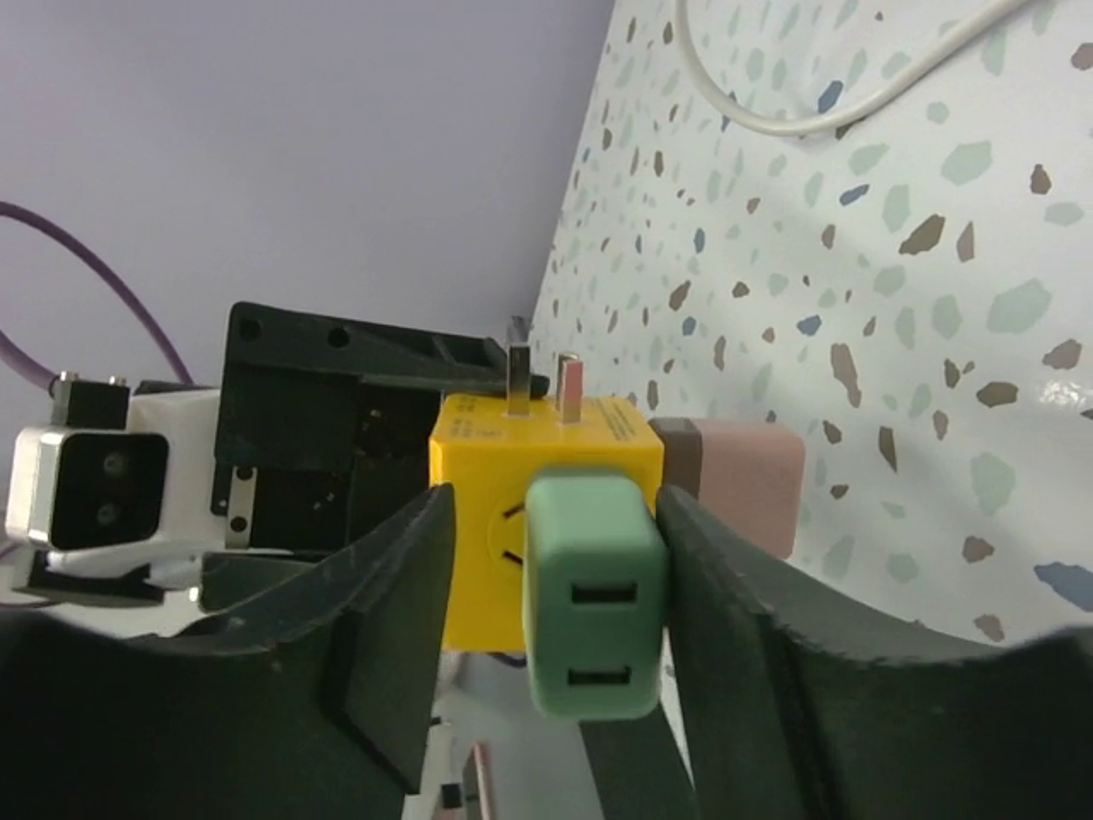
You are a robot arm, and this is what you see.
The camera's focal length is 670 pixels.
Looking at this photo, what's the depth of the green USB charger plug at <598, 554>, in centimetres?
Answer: Roughly 12.2 cm
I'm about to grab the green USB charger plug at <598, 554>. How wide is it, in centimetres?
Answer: Roughly 2.7 cm
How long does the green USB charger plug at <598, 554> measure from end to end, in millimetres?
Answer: Roughly 51 mm
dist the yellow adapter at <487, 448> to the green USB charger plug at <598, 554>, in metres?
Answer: Roughly 0.043 m
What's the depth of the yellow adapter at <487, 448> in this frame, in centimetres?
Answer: Roughly 15.3 cm
